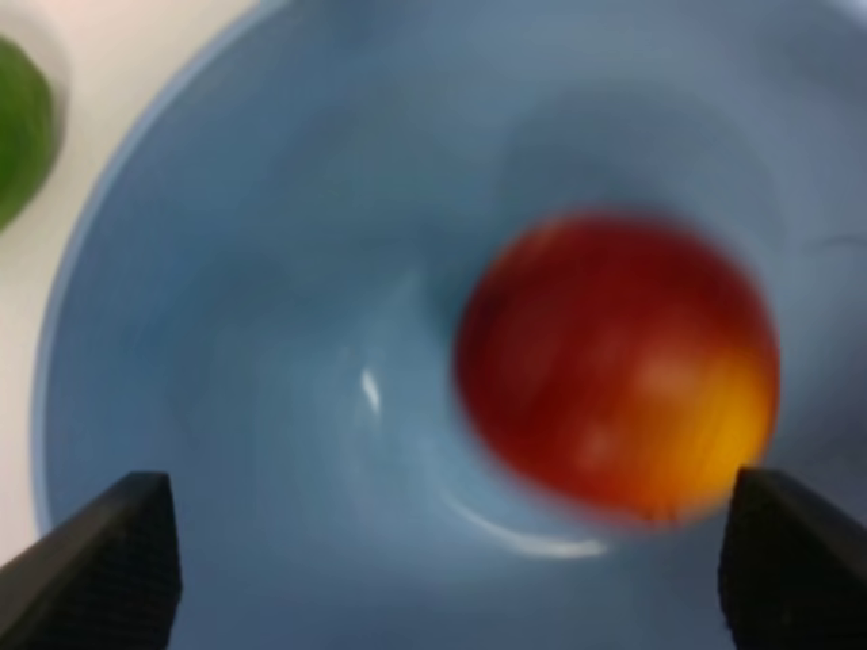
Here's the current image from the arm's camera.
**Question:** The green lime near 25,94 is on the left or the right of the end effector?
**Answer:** Left.

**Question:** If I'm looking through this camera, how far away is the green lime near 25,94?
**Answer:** 231 millimeters.

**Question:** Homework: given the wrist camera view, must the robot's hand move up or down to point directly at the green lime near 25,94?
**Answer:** Up.

